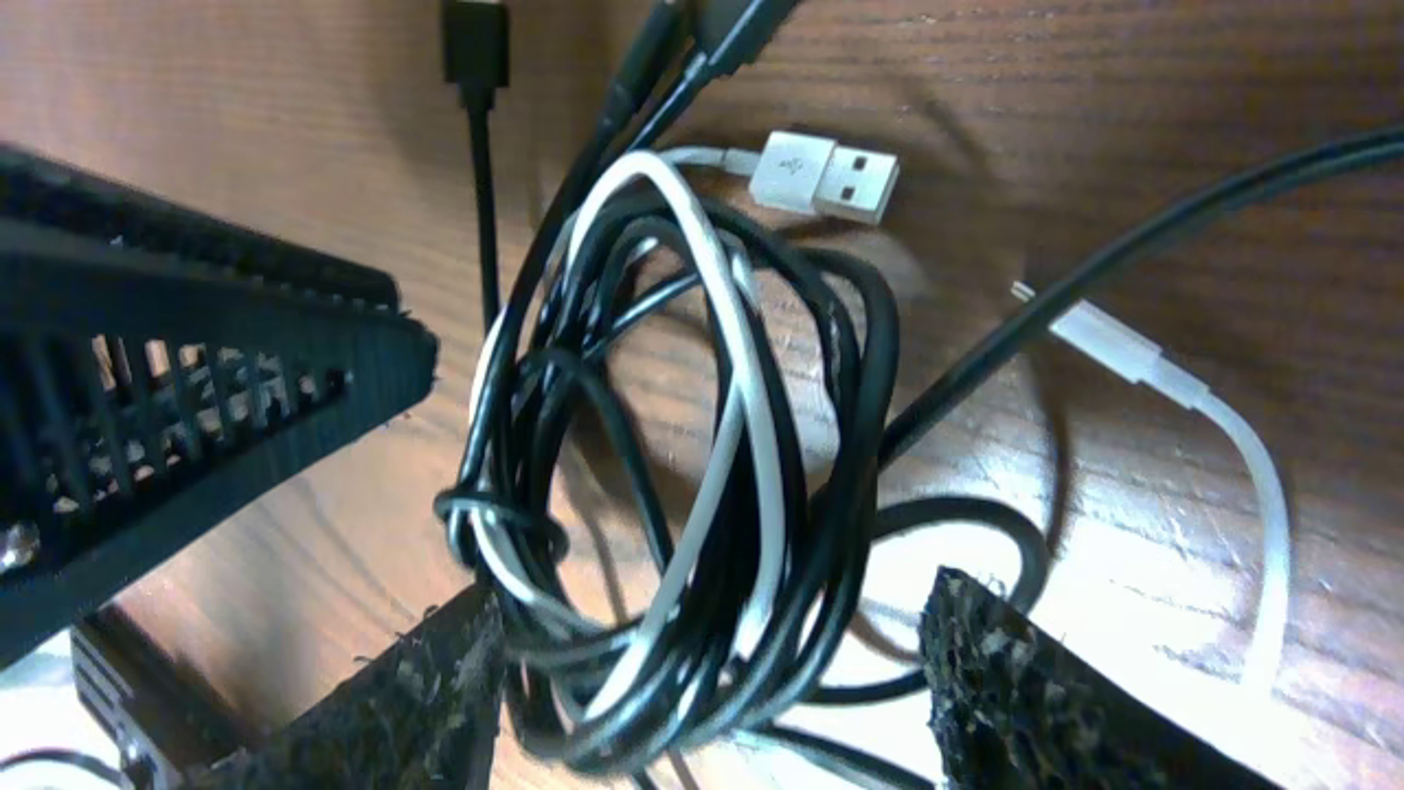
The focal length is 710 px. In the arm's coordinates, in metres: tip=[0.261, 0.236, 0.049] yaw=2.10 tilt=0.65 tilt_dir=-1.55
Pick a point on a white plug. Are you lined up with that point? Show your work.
White plug: at (817, 176)
Spot straight below the gripper: (744, 617)
Gap right in the image ≈ -0.010 m (measured parallel to the ground, though from here the point appears right of the landing spot)
Gap up in the image ≈ 0.071 m
Image right, in the arm's axes = (cos(yaw), sin(yaw)) = (cos(2.10), sin(2.10)) = (-0.505, 0.863)
Image up, in the arm's axes = (-sin(yaw), cos(yaw)) = (-0.863, -0.505)
Move = gap right * image right + gap up * image up = -0.010 * (-0.505, 0.863) + 0.071 * (-0.863, -0.505) = (-0.056, -0.044) m
New position = tip + move = (0.261, 0.236) + (-0.056, -0.044) = (0.205, 0.192) m
Distance to move = sqrt((-0.056)^2 + (-0.044)^2) = 0.071 m
Lined up (within 0.02 m)? 0.071 >= 0.02, so no
